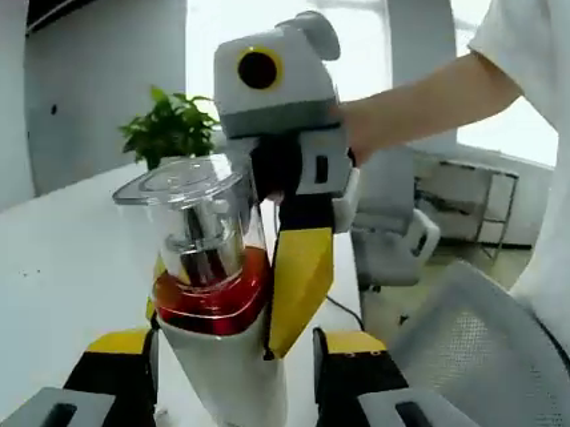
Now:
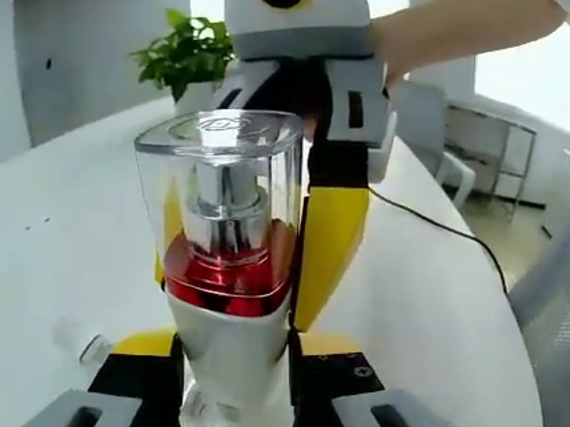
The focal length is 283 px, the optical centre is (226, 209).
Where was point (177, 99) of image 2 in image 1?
[153, 167]
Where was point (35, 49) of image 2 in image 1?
[42, 93]
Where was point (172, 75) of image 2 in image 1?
[151, 149]
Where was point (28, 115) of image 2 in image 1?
[33, 155]
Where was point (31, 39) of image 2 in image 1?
[39, 81]
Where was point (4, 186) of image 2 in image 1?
[8, 234]
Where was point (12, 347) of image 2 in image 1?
[10, 349]
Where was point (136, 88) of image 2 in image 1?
hidden
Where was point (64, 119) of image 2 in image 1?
[66, 163]
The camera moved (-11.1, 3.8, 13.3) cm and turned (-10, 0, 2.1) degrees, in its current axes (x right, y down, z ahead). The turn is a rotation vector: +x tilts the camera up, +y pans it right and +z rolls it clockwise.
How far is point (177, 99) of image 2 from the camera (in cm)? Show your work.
Match in image 1: (153, 167)
Lens distortion: too large to triangulate
Depth by eye ≈ 73.5 cm
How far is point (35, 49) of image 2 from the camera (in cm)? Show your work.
Match in image 1: (42, 93)
Lens distortion: too large to triangulate
Depth by eye ≈ 215.6 cm
